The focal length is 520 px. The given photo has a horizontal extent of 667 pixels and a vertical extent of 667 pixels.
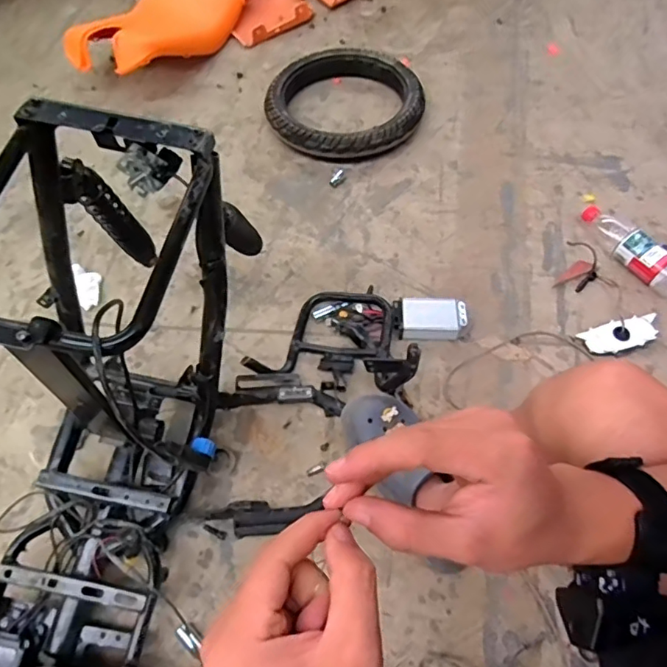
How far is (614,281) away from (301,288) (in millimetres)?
587

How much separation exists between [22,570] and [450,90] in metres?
1.307

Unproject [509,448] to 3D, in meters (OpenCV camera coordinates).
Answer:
(0.079, 0.052, 0.235)

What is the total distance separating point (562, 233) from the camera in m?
1.047

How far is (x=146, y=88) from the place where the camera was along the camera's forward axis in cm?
132.0

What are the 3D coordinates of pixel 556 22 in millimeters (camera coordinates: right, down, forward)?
(607, -845, 1417)

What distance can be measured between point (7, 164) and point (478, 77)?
113.3 cm

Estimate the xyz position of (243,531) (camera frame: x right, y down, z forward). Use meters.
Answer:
(-0.128, 0.281, 0.738)

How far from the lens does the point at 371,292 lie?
96.0 centimetres

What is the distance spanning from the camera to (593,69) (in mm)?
1315

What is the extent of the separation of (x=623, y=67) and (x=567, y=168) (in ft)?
1.378

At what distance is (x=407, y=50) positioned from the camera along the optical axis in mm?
1391

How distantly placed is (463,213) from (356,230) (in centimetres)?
22.8

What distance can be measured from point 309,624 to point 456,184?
1.033 meters

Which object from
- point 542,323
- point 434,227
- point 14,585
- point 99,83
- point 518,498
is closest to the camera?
point 518,498

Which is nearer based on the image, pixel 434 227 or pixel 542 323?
pixel 542 323

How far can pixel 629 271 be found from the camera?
3.212 feet

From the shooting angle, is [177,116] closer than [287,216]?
No

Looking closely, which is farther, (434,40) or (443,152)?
(434,40)

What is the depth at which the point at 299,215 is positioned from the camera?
1.094m

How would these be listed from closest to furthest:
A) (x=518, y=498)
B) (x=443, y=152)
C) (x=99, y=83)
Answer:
1. (x=518, y=498)
2. (x=443, y=152)
3. (x=99, y=83)

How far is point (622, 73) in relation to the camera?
1303 millimetres

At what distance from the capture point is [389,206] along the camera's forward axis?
1.103m
